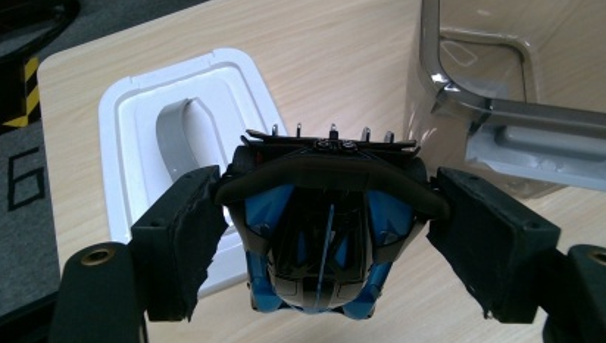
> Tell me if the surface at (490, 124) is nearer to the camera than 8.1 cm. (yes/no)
No
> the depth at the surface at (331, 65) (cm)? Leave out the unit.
34.8
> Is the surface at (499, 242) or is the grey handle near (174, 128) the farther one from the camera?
grey handle near (174, 128)
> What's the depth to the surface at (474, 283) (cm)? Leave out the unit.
7.8
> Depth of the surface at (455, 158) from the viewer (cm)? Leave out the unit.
22.2
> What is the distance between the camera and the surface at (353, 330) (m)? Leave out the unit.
0.235
